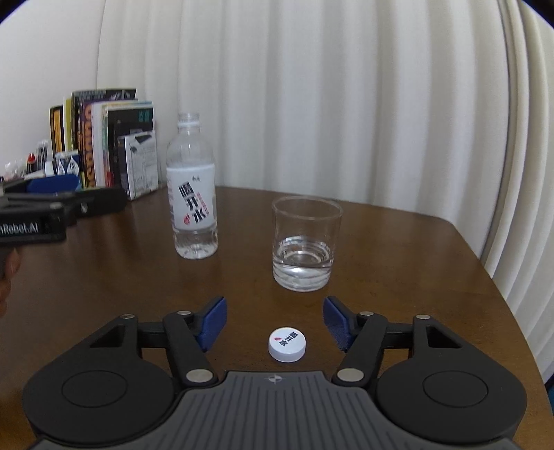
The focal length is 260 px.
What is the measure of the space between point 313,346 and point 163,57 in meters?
0.799

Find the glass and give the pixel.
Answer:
(305,242)

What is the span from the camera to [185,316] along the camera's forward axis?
89 millimetres

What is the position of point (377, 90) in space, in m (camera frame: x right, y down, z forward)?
(0.228, -0.349, 0.501)

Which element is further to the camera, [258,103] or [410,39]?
[258,103]

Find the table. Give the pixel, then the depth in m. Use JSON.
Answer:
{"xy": [416, 263], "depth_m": 0.323}

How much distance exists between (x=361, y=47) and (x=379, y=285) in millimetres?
536

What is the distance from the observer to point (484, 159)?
446 mm

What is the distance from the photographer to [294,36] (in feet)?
1.569

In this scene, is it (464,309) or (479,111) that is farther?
(479,111)

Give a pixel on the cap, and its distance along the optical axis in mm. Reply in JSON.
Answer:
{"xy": [287, 343], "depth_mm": 186}

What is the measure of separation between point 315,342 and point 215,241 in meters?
0.189

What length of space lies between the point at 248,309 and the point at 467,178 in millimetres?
582

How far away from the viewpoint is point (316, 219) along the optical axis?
23.4cm

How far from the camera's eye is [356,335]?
0.085 m

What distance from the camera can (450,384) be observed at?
0.047 metres

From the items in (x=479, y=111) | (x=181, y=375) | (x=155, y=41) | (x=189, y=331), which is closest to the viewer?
(x=181, y=375)

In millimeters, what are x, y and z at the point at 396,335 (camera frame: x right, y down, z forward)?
(42, 35, 82)

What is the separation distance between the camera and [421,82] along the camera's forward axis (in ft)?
1.449

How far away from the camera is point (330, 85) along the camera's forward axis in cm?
52.3
